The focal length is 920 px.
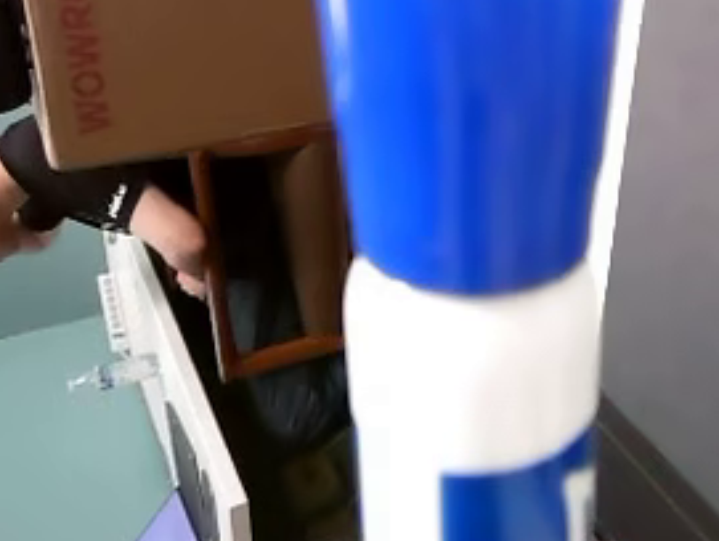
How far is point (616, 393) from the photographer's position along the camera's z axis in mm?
433

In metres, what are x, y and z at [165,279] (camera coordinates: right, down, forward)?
(-0.470, 0.017, 2.401)

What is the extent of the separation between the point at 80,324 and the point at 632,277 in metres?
3.20

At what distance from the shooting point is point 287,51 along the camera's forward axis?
751 millimetres

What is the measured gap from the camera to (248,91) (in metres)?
0.76

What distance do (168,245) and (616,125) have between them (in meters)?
1.42

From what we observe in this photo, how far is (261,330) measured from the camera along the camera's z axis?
6.489 feet

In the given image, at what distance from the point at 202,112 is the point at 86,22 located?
0.11m

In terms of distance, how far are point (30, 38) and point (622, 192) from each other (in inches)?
18.17

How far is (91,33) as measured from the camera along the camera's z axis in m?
0.68

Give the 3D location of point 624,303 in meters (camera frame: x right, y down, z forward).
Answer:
(0.120, 0.016, 0.410)

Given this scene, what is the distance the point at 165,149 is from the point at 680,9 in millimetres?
504

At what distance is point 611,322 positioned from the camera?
42.3 centimetres

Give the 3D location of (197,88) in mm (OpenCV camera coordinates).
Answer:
(-125, -142, 735)

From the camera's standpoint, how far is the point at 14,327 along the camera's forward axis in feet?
10.95

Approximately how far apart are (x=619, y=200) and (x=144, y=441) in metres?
2.78

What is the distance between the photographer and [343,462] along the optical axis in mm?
2653

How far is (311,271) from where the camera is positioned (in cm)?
189.8
